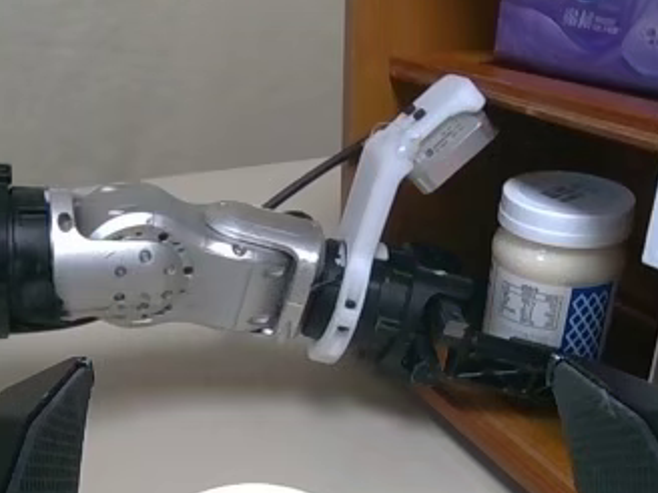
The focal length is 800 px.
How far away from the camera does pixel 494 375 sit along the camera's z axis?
344 mm

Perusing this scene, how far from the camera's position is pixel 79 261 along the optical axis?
0.303m

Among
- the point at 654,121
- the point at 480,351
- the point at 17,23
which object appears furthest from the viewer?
the point at 17,23

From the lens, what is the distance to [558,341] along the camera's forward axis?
343 millimetres

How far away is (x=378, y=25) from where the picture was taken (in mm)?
372

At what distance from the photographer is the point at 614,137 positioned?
0.272 metres

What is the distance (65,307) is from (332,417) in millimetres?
143

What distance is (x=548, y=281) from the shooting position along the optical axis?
33.7 centimetres

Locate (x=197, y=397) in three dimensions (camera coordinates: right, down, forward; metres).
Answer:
(-0.067, 0.077, 0.396)

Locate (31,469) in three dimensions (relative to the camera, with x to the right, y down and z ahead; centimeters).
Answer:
(-3.1, 2.3, 7.8)

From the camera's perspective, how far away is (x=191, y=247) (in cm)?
31.8

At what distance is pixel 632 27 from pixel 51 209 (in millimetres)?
224

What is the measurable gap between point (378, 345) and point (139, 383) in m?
0.135

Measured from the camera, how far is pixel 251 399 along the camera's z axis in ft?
1.297

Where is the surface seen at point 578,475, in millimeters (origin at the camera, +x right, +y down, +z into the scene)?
(33, 30, 104)

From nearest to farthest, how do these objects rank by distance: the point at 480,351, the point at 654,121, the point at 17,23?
the point at 654,121, the point at 480,351, the point at 17,23

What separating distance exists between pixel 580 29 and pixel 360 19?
9.8cm

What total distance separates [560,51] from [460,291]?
0.340 feet

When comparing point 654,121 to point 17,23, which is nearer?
point 654,121

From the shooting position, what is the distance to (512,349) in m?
0.340

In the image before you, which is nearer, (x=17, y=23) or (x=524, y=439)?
(x=524, y=439)
